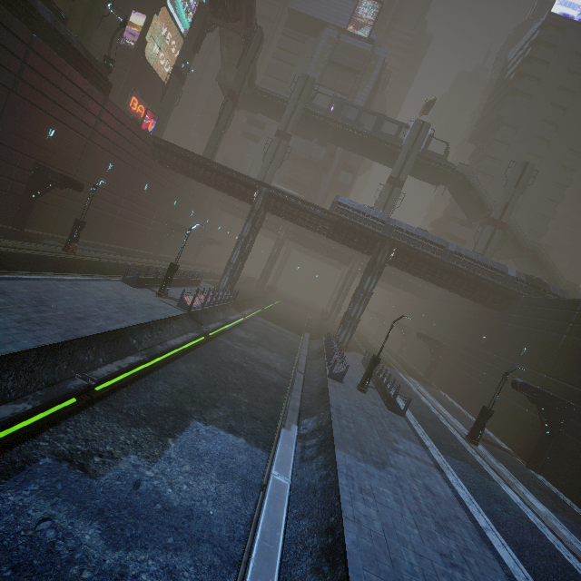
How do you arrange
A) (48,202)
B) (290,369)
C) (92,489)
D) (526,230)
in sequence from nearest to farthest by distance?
(92,489)
(290,369)
(48,202)
(526,230)

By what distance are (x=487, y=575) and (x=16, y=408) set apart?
12729mm

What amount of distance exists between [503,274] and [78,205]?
38875 millimetres

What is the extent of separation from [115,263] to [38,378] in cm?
1710

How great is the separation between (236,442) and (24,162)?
77.2 ft

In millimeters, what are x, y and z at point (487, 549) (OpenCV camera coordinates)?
(5990, 7862, 8812)

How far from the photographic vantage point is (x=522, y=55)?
53.8m

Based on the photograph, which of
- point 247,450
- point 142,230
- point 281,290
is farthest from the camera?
point 281,290

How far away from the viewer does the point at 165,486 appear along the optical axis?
7461 millimetres

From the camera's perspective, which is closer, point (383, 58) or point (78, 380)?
point (78, 380)

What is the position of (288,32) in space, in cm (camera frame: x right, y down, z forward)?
(-44, -5048, 5678)

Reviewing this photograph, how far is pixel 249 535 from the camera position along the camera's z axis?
22.8 feet

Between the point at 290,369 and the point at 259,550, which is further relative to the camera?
the point at 290,369

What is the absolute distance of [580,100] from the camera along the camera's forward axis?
49.6 meters

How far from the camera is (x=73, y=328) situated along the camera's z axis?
10.8 m

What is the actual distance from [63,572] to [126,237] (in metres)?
33.4

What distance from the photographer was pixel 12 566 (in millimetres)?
4812

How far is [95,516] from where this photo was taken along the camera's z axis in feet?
19.9

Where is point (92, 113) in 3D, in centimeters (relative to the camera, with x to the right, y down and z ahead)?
(-1564, -1392, 2291)

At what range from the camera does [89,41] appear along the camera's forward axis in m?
24.6

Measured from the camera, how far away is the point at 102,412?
29.3 feet

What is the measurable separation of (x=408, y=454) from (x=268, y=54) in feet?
266

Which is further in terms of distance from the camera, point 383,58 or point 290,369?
point 383,58
